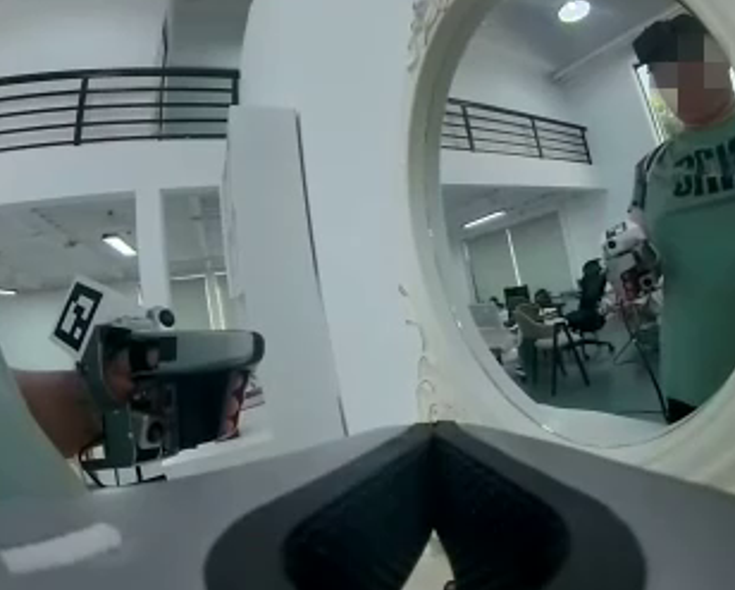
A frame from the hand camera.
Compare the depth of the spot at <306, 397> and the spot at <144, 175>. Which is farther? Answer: The spot at <144, 175>.
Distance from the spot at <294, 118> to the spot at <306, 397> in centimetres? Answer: Around 102.0 cm.
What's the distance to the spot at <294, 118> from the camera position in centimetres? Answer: Around 129.0 cm.
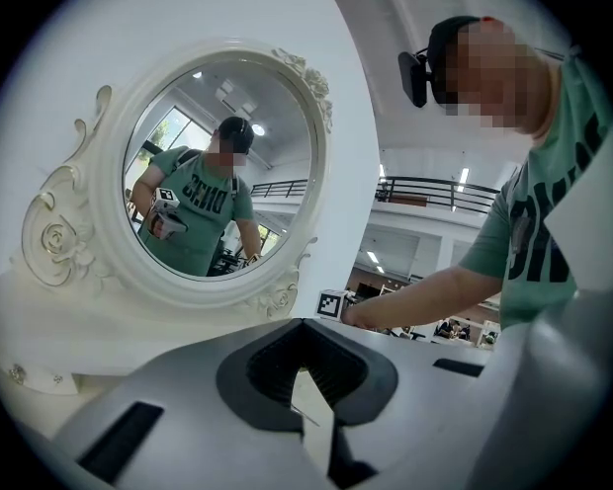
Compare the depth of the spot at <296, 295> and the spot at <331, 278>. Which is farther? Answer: The spot at <331, 278>.
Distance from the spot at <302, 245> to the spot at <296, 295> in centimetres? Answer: Around 17.8 cm.
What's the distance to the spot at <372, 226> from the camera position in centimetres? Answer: Around 319.0 cm.
